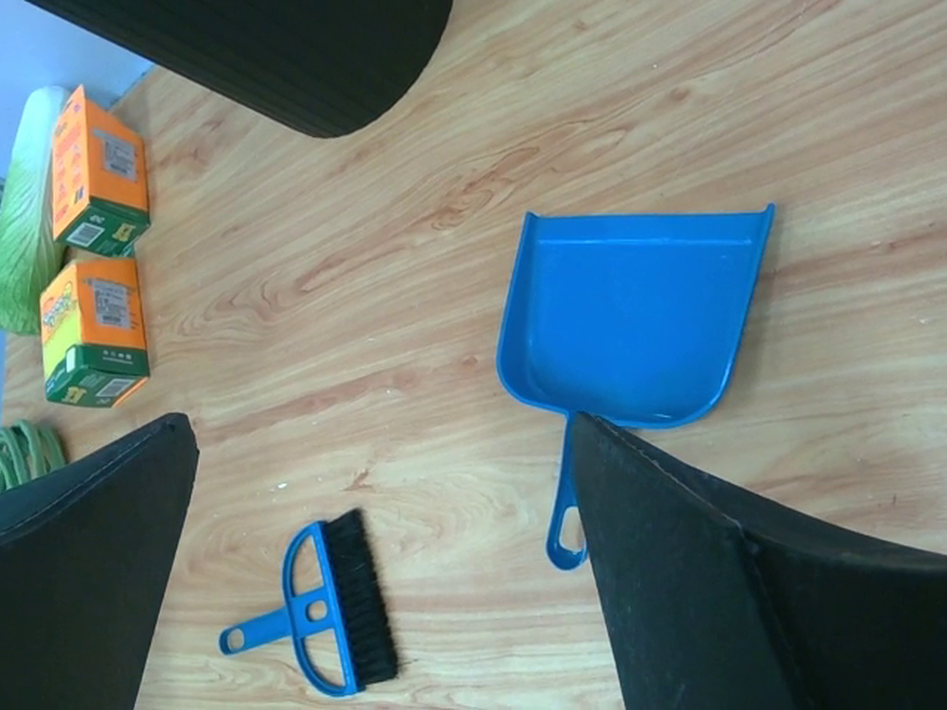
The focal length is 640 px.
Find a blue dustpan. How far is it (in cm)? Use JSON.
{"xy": [631, 289], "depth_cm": 32.7}
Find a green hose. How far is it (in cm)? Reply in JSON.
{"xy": [8, 466], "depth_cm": 67.3}
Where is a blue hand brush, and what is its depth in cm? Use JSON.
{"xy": [355, 617], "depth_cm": 39.5}
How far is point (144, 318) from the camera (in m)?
0.63
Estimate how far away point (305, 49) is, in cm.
39.6
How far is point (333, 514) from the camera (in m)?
0.43
